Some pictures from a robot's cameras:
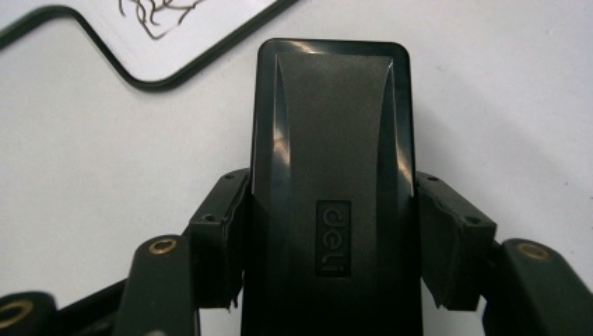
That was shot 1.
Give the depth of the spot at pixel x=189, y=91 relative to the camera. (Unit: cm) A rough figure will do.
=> 14 cm
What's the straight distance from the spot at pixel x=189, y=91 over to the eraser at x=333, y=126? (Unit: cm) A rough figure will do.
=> 9 cm
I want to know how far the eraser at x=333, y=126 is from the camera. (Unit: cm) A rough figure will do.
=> 8 cm
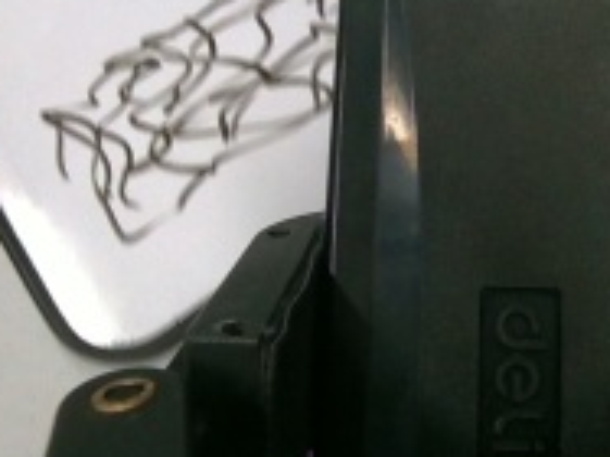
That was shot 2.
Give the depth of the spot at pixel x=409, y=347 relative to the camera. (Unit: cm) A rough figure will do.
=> 7 cm
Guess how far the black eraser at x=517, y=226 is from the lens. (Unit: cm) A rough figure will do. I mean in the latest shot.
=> 7 cm
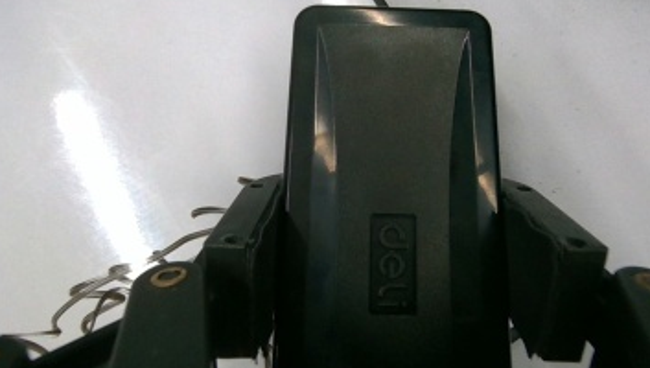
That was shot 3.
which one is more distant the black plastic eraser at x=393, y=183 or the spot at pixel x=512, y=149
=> The spot at pixel x=512, y=149
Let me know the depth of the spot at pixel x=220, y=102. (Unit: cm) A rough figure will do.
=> 12 cm
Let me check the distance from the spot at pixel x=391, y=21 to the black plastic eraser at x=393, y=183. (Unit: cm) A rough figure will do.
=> 4 cm
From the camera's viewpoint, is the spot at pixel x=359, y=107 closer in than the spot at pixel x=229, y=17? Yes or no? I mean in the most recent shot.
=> Yes
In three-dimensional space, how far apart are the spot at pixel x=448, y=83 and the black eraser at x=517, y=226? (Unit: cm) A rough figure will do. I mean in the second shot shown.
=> 2 cm
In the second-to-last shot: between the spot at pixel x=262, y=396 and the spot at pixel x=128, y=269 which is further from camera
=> The spot at pixel x=128, y=269
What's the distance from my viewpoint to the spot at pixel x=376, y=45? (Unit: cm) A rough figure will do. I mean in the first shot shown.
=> 9 cm
